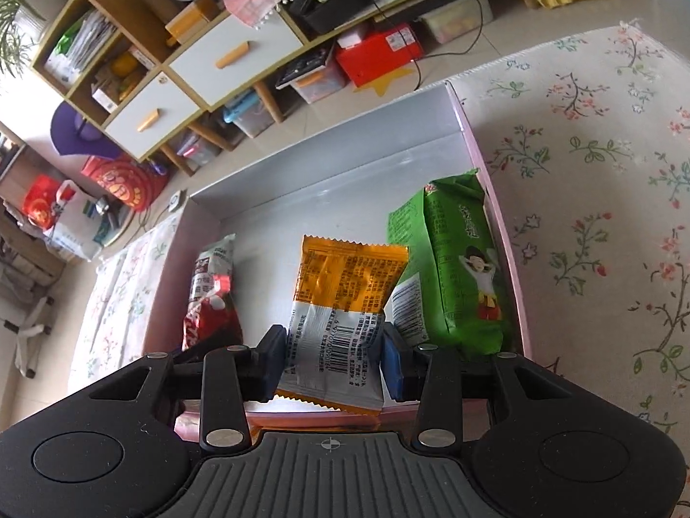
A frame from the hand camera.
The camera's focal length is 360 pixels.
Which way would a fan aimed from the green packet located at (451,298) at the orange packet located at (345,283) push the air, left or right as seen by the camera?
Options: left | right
left
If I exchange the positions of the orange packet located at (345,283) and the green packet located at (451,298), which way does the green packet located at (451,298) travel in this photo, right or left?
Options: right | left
left
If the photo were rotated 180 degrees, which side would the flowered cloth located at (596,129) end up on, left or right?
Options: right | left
left
